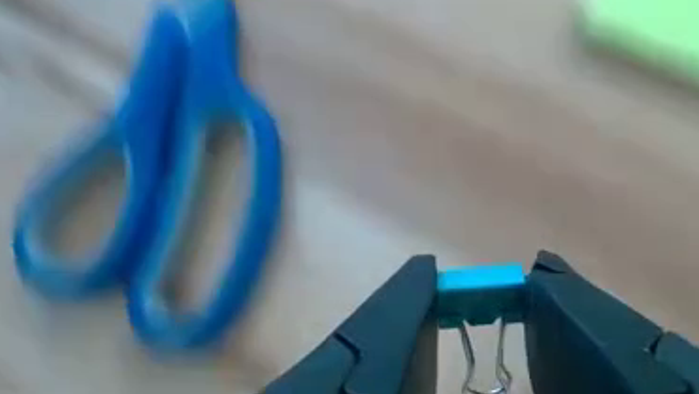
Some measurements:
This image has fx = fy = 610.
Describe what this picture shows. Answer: A dark gripper holds a small blue binder clip above a wooden-looking surface, with blue-handled scissors on the left and a light green object in the top right corner.
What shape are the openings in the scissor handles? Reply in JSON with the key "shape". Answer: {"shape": "oval"}
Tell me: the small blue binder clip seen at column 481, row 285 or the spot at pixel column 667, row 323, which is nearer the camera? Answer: the small blue binder clip seen at column 481, row 285
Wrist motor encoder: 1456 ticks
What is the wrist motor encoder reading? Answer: 1456 ticks
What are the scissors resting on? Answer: A wooden-looking surface
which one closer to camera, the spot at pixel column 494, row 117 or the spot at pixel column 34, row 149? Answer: the spot at pixel column 494, row 117
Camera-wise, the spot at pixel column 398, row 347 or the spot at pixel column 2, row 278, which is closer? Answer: the spot at pixel column 398, row 347
